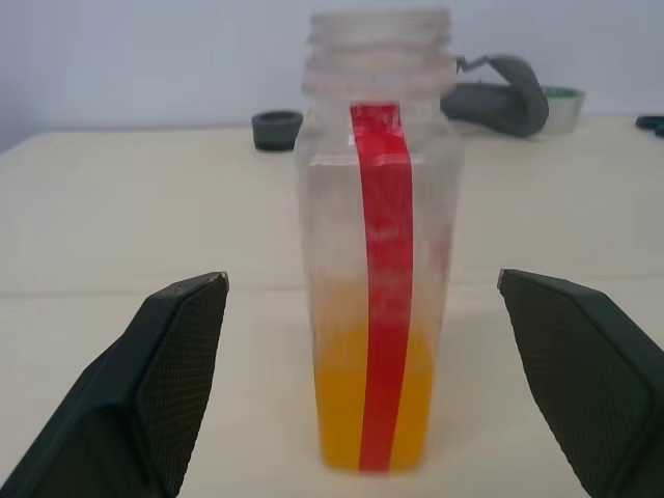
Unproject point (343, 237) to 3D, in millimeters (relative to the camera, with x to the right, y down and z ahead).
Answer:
(3, -4, 106)

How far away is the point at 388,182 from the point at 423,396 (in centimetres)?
8.0

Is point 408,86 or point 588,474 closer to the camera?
point 588,474

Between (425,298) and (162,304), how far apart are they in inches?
2.78

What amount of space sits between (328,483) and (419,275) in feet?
0.31

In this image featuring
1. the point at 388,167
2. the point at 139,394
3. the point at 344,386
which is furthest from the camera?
the point at 344,386

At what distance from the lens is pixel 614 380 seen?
0.06m

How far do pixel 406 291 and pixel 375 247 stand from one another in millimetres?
16

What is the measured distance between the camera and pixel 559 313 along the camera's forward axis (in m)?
0.08

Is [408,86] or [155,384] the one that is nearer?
[155,384]

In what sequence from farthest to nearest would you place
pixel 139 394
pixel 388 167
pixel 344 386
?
pixel 344 386 > pixel 388 167 > pixel 139 394

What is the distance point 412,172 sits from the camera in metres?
0.10

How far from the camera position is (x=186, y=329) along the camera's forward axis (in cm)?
7.4

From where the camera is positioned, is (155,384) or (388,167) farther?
(388,167)

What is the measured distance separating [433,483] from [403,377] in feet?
0.17

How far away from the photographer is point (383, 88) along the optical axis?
9.8 cm

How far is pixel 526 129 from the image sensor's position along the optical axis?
1.576 feet

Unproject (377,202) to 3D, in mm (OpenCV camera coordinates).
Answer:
(11, -12, 100)

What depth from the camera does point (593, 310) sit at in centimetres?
7.2

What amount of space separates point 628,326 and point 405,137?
2.33 inches

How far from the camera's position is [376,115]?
9.8 centimetres

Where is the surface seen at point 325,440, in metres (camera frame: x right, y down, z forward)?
(-0.003, 0.071, 0.152)

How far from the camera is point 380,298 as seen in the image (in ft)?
0.37
